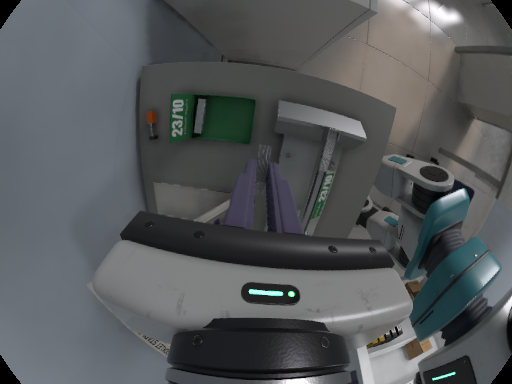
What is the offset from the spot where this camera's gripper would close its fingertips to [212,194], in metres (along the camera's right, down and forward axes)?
(-0.094, 0.029, 0.156)

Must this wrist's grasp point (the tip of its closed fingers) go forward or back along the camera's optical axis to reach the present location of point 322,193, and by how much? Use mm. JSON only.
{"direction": "forward", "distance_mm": 119}

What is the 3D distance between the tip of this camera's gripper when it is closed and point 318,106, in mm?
172

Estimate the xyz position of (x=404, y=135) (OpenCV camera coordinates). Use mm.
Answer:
(1076, -410, 973)

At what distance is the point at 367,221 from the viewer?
68.0 cm

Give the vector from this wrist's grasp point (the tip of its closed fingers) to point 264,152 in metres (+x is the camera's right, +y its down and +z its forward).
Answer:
(0.003, -0.018, -0.015)

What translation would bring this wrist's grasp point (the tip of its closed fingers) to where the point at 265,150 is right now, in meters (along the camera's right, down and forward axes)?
(0.004, -0.020, -0.016)

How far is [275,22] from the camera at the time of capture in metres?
0.324

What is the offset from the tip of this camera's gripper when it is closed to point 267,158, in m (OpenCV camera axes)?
(0.006, -0.012, -0.012)

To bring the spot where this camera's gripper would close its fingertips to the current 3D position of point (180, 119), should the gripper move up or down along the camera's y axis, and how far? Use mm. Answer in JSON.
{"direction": "up", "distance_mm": 94}

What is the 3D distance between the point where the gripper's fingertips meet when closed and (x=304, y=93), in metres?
0.170

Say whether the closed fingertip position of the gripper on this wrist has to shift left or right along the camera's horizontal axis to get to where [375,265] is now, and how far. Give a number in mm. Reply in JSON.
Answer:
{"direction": "right", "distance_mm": 48}

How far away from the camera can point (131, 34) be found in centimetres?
18.5

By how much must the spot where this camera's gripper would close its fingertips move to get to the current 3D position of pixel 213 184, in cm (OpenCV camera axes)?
(-9.0, 0.9, 14.8)

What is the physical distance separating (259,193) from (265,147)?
0.183 ft

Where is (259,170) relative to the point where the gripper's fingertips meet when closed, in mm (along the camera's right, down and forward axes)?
(-2, 0, -5)

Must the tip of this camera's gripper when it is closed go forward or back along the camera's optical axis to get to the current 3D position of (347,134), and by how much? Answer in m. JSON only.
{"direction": "forward", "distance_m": 0.043}

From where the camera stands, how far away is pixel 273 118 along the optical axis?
291 millimetres
